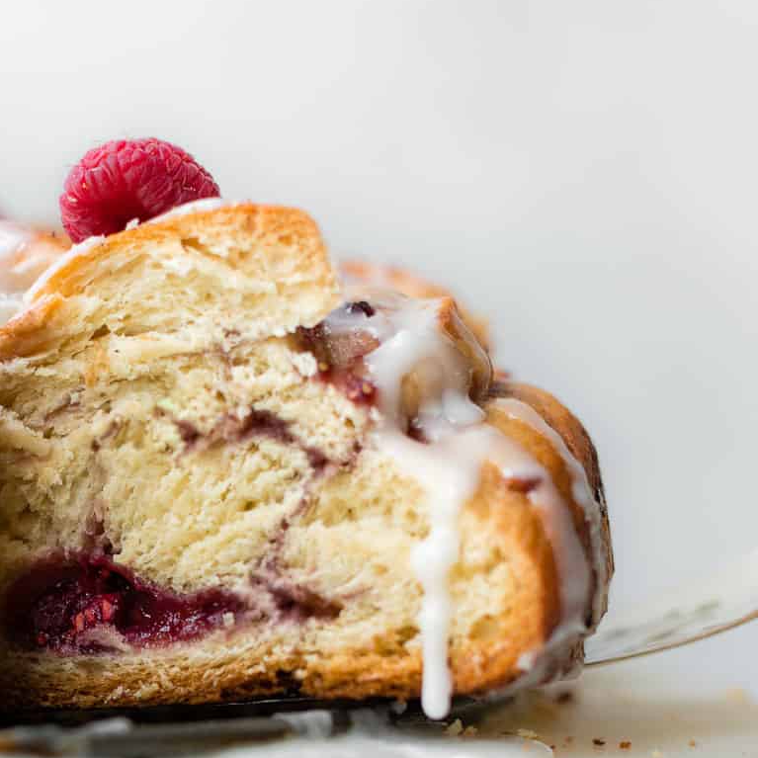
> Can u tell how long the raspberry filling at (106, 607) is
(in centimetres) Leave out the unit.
3.2
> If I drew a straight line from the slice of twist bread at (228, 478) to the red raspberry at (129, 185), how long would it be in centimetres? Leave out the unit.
4.4
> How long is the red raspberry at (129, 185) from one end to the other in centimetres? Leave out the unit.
2.1
